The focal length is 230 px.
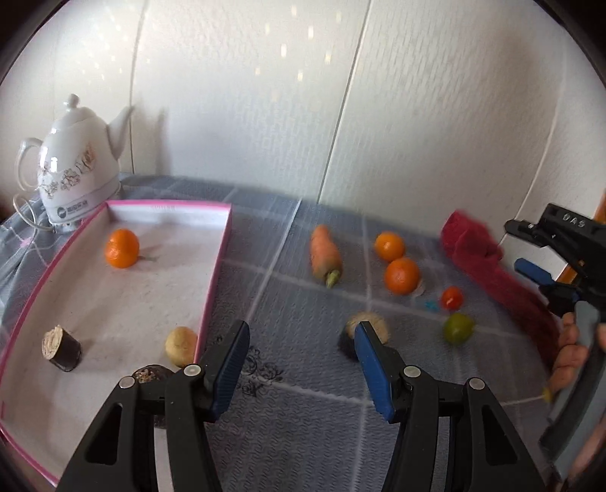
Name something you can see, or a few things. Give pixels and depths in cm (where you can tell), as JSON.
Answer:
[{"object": "white floral kettle", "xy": [77, 167]}, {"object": "pink-rimmed tray", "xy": [216, 265], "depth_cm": 18.4}, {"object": "pale round fruit", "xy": [380, 323], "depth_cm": 17.5}, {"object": "carrot", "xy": [325, 257], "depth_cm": 22.4}, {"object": "pale ball", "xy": [180, 345], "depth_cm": 13.1}, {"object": "grey checked tablecloth", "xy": [295, 416], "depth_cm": 13.3}]

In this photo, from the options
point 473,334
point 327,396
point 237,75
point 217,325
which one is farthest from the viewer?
point 237,75

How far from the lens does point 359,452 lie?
0.383ft

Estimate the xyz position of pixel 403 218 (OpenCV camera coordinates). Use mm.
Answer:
(176, -79, 369)

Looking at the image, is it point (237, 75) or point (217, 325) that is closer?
point (217, 325)

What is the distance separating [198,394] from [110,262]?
19.4 centimetres

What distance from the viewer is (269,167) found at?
1.141ft

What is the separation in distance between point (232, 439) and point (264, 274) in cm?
15.2

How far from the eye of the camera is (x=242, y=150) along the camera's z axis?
33.3 centimetres

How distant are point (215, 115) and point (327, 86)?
178 millimetres

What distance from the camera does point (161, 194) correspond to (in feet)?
1.002

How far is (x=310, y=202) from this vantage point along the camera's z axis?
1.196ft

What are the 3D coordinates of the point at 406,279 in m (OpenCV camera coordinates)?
(0.108, 0.016, 0.222)

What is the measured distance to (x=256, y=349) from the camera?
0.547ft

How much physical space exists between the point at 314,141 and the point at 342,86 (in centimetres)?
9.8

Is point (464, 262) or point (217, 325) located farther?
point (464, 262)

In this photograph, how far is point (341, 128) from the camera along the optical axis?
29.6 centimetres

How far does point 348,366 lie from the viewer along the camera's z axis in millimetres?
170
